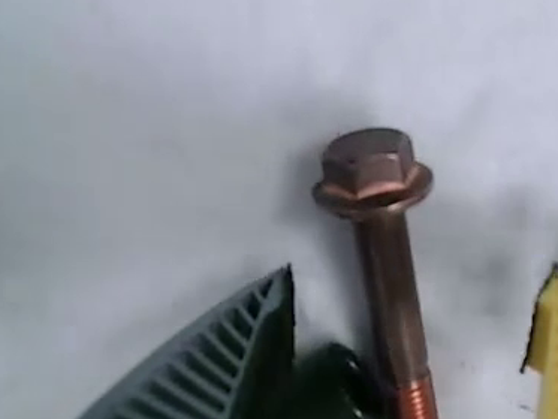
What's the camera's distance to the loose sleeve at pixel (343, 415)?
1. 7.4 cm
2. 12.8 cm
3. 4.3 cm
2

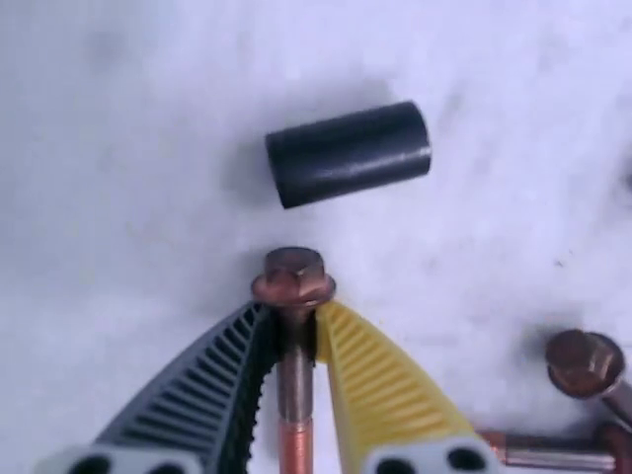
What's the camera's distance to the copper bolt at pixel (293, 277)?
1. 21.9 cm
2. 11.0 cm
2

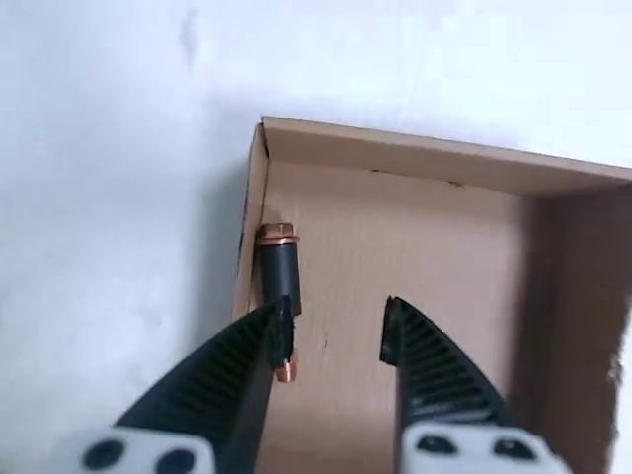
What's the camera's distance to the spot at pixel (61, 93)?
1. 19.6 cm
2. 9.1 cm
1

